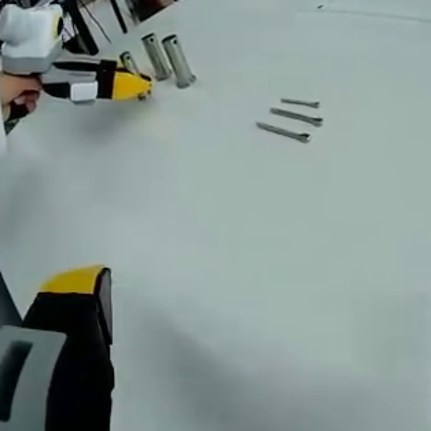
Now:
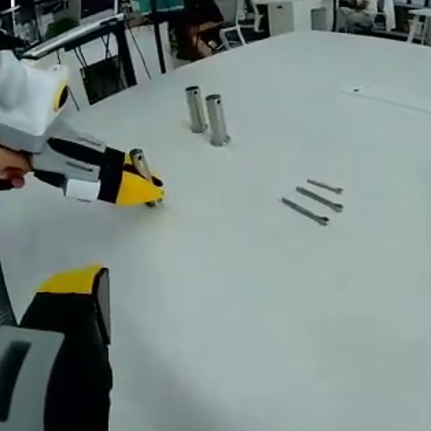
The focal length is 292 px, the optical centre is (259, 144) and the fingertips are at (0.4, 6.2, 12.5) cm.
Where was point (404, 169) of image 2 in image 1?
[382, 74]
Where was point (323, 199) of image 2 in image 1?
[300, 116]
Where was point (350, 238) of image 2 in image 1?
[332, 152]
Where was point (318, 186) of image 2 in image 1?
[293, 104]
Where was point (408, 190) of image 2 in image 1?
[389, 93]
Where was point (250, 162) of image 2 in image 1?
[219, 95]
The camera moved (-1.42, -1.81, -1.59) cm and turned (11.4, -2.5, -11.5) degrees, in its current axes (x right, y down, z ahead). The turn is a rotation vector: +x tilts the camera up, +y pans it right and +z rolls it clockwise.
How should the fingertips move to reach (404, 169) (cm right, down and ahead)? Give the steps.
Same point in image 1: (382, 74)
Lens distortion: too large to triangulate
Estimated depth: about 29.4 cm
Right of the camera: about 16.1 cm
Down from the camera: about 2.7 cm
Offset = (right, down, depth) - fingertips = (16.1, 2.7, 29.4) - (0.4, 6.2, 12.5) = (15.7, -3.5, 16.9) cm
Between the fingers? no
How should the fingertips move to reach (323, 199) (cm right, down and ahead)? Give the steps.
Same point in image 1: (300, 116)
Lens distortion: too large to triangulate
Estimated depth: about 26.5 cm
Right of the camera: about 6.0 cm
Down from the camera: about 5.1 cm
Offset = (right, down, depth) - fingertips = (6.0, 5.1, 26.5) - (0.4, 6.2, 12.5) = (5.6, -1.1, 14.0) cm
Between the fingers? no
